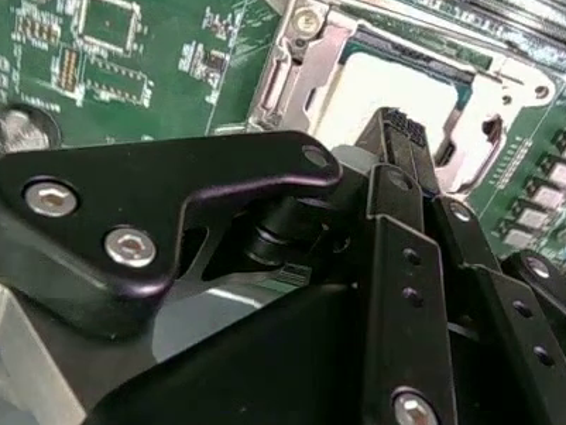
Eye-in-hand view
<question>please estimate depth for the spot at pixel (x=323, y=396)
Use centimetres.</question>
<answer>Close to 7 centimetres.</answer>
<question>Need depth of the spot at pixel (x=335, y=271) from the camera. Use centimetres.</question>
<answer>The depth is 11 centimetres.</answer>
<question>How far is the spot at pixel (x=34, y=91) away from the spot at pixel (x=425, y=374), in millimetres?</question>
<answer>It's about 173 millimetres.</answer>
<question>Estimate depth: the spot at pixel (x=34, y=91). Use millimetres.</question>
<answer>Roughly 196 millimetres.</answer>
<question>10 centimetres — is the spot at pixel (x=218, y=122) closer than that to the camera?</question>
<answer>No</answer>
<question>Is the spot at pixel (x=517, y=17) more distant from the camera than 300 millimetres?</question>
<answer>No</answer>
